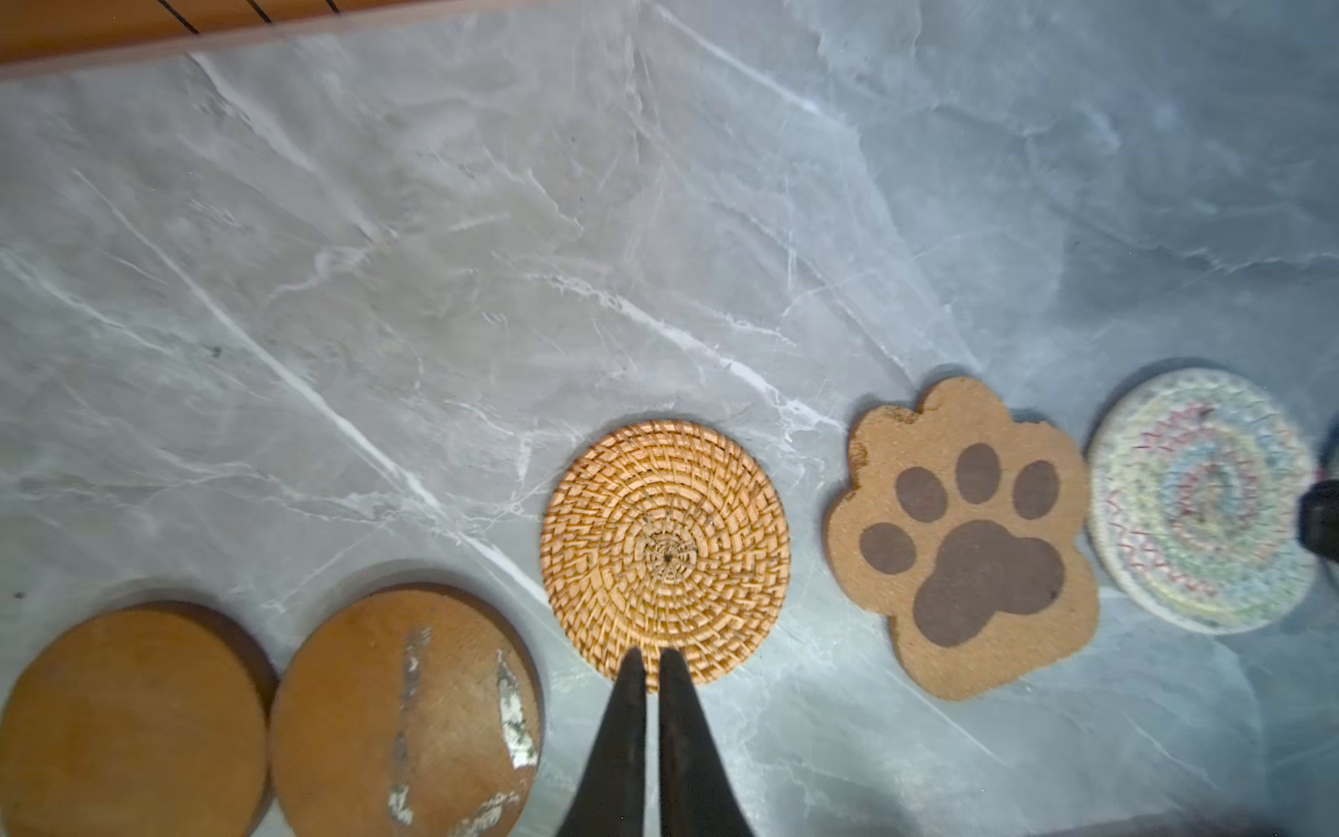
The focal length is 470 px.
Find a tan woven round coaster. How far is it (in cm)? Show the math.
Pixel: (667, 536)
Edges: (543, 573), (788, 535)
Size in pixels = √((788 - 543)² + (573 - 535)²) = 248 px
True size ≈ 10.5 cm
Depth = focal length · true size / size in pixels = 470 · 10.5 / 248 = 19.9 cm
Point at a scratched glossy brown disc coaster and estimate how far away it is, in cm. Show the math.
Pixel: (406, 704)
Edges: (273, 711), (539, 711)
Size in pixels = 539 - 273 = 266 px
True size ≈ 10.8 cm
Depth = focal length · true size / size in pixels = 470 · 10.8 / 266 = 19.1 cm
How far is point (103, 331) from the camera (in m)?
0.211
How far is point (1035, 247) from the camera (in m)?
0.218
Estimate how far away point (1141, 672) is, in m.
0.204
